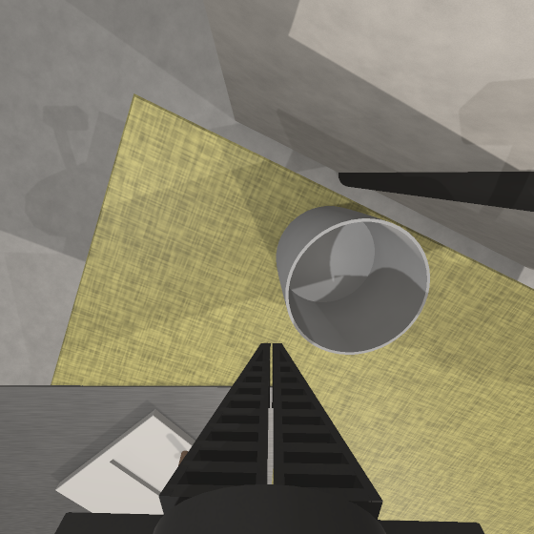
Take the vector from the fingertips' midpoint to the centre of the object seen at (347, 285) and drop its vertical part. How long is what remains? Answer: 6.2 centimetres.
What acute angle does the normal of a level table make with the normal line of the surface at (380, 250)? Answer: 88 deg.
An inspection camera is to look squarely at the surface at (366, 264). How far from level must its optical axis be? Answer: 88 deg.
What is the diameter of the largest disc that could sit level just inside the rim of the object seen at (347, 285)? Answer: 9.2 centimetres.
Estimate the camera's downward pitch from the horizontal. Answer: 72 deg.
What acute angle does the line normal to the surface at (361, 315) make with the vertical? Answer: 89 deg.
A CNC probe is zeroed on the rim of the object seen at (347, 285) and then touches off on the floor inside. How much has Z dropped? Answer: 8.0 centimetres.
